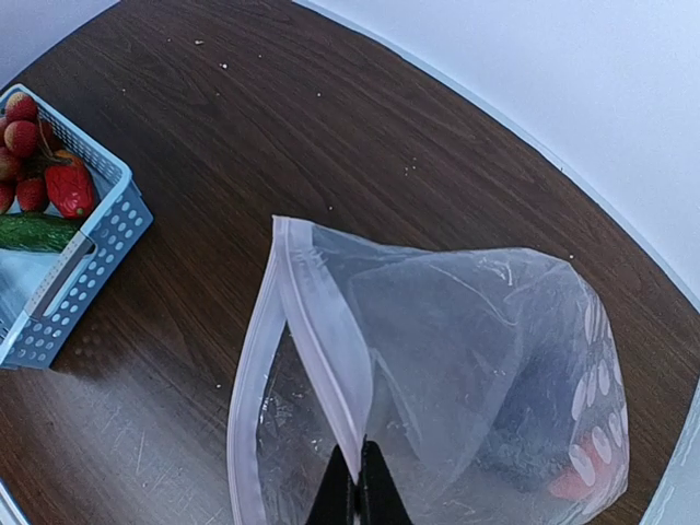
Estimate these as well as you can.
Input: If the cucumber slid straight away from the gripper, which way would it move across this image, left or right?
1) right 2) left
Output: 2)
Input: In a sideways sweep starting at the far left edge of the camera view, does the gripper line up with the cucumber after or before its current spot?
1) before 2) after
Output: 1)
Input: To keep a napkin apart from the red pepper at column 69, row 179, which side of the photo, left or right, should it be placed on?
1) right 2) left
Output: 1)
